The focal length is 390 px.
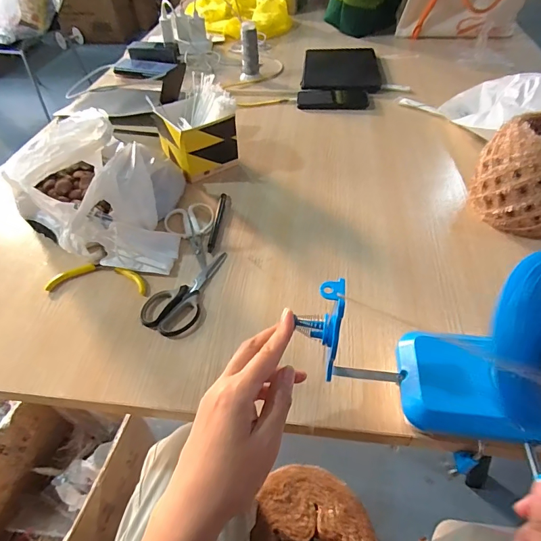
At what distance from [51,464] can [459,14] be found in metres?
1.62

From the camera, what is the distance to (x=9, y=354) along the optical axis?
1.485 ft

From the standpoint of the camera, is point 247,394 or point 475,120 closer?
point 247,394

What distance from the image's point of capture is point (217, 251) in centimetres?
56.3

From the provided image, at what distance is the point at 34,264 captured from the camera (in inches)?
22.15

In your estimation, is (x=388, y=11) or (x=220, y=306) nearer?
(x=220, y=306)

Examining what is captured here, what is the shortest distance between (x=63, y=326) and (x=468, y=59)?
1.14m

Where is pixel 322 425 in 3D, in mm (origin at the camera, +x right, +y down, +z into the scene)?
(53, 157, 393)

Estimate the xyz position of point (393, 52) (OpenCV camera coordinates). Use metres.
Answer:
(0.358, -0.637, 1.129)

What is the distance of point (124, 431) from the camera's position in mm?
794

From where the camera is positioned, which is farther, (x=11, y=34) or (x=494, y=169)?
(x=11, y=34)

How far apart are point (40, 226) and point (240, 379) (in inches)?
17.68

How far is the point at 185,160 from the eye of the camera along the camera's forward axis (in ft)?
2.14

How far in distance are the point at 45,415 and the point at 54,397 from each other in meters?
0.61

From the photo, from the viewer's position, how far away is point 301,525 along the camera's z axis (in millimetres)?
839

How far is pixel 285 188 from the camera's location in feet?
2.22

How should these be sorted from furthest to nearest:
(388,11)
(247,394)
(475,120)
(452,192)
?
(388,11), (475,120), (452,192), (247,394)

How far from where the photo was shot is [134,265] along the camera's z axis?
523mm

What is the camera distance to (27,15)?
2196mm

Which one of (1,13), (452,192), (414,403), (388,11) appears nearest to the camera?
(414,403)

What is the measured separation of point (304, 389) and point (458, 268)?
28.5 centimetres

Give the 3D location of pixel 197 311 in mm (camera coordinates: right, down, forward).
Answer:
(-91, 51, 485)

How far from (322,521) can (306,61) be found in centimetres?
113.5
